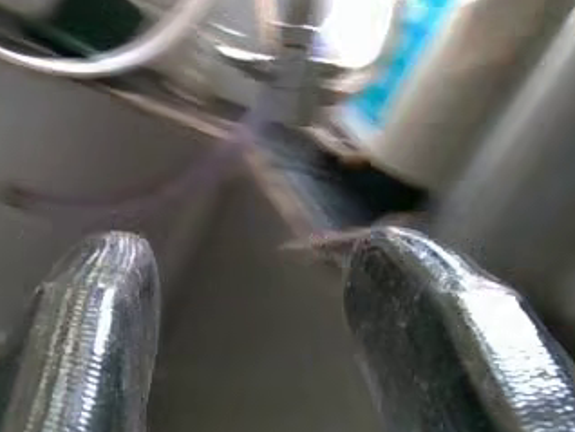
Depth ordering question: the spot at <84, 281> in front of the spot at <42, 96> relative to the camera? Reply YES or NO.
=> YES
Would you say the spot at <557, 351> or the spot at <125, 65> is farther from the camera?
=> the spot at <125, 65>
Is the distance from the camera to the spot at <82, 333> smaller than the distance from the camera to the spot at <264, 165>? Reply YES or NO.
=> YES
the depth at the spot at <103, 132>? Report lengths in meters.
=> approximately 0.497 meters
